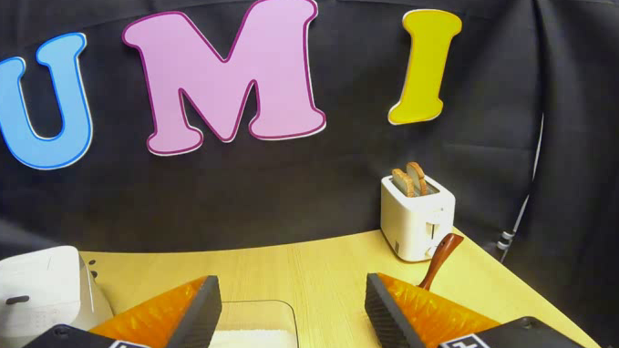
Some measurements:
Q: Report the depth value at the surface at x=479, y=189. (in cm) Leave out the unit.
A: 73.3
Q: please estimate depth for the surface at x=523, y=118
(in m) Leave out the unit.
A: 0.624
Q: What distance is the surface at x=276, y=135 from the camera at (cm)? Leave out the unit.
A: 57.0
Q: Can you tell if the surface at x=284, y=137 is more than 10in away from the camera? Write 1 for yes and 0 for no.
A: 1
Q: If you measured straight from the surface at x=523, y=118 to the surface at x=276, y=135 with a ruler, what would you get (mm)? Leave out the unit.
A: 649
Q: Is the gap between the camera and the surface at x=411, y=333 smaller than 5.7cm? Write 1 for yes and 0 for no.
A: 0
